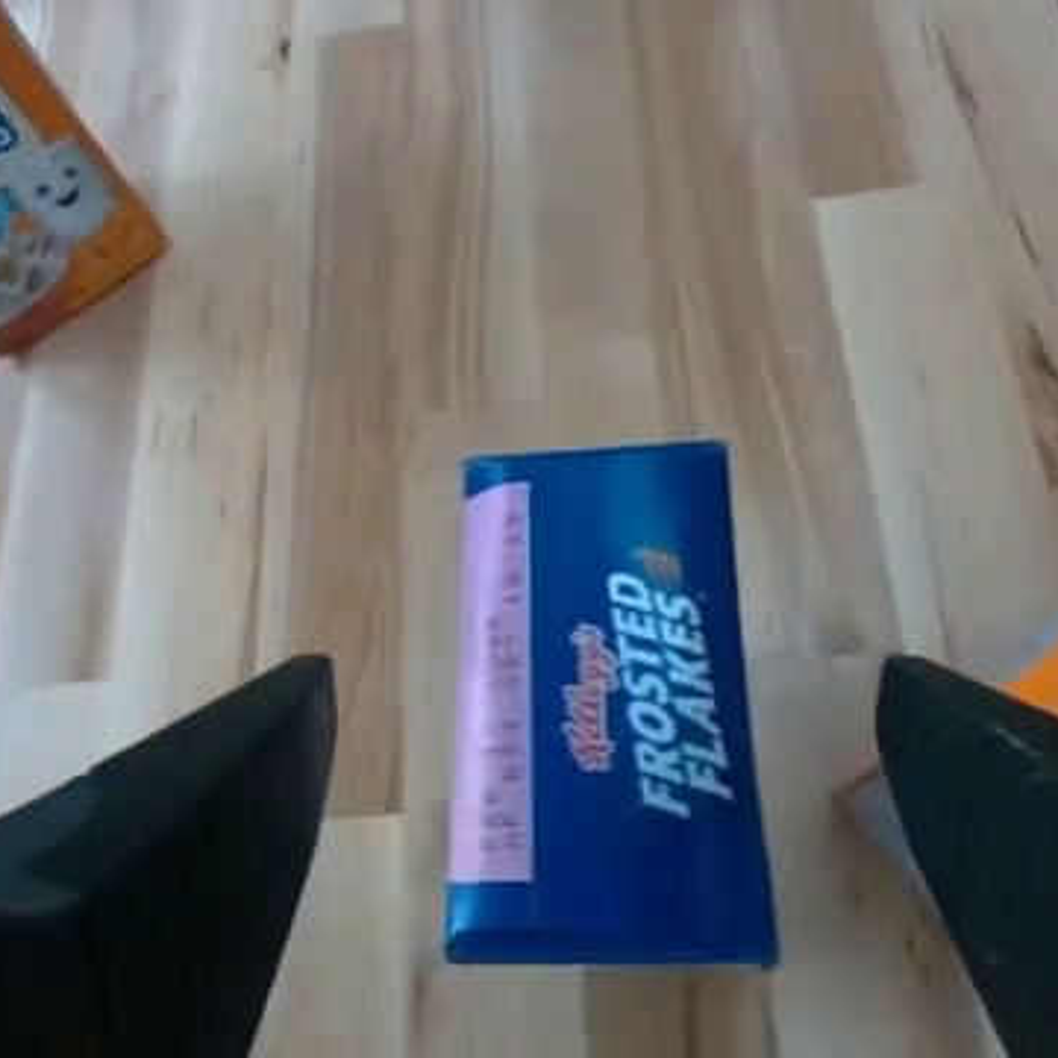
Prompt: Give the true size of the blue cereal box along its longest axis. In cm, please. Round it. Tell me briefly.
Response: Maybe 7 cm.

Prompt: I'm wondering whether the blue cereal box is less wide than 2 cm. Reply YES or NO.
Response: NO.

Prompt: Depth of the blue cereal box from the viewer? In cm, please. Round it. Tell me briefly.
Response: That's 12 cm.

